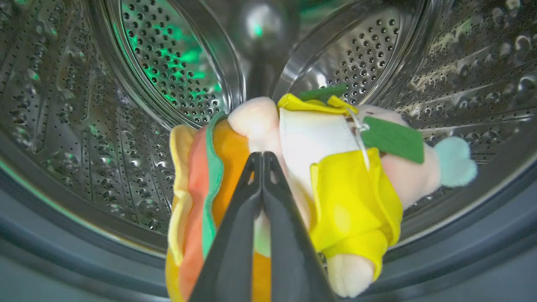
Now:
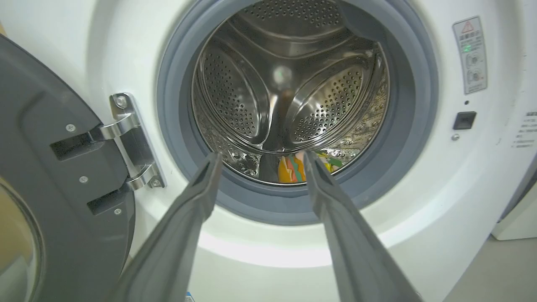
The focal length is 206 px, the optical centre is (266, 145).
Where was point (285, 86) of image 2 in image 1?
[269, 44]
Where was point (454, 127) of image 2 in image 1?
out of view
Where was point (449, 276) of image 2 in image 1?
out of view
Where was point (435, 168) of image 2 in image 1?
out of view
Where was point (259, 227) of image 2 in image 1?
out of view
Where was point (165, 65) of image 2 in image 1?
out of view
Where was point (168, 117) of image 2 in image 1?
out of view
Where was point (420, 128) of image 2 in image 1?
out of view
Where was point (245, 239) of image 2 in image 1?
out of view
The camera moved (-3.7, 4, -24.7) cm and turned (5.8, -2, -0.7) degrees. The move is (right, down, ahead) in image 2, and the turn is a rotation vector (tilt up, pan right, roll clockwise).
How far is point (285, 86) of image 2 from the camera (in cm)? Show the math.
Match in image 1: (269, 44)
Lens distortion: small
Without the rotation = (269, 44) rotated by (-5.8, 2, 0.7) degrees = (277, 69)
Parallax in y = 69 - 86 = -17 px
Pixels from centre = 69 - 145 = -76 px
Depth = (focal length · move down - pixels from centre · move ahead) / parallax = (206 · 4 - (-76) · (-24.7)) / (-17) = (824 - 1877.2) / (-17) = -1053.2 / (-17) = 62.0 cm
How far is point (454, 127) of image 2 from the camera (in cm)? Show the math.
Match in image 1: out of view, so can't triangulate
Estimated depth ≈ 24.1 cm
